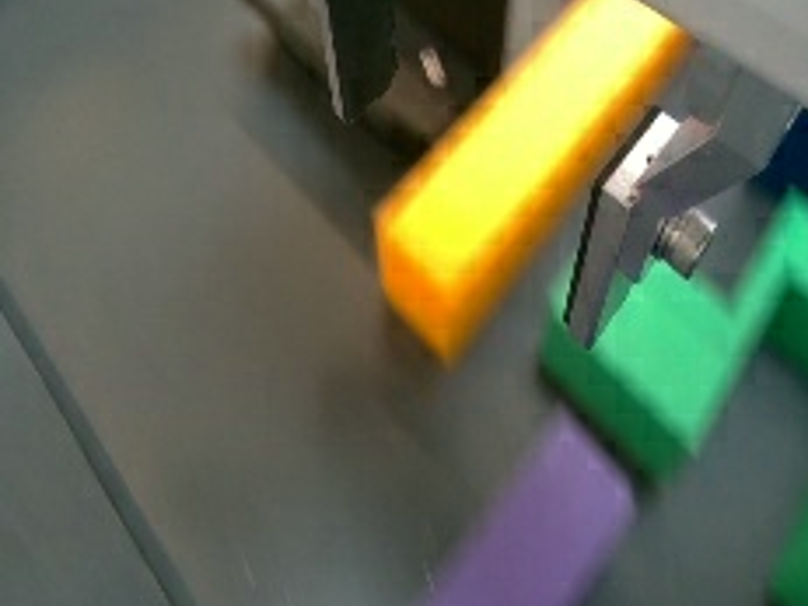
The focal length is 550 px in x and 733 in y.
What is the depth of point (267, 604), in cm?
18.7
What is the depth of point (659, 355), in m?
0.192
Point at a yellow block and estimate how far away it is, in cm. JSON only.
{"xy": [459, 232], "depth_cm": 20.5}
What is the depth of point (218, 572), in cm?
19.1
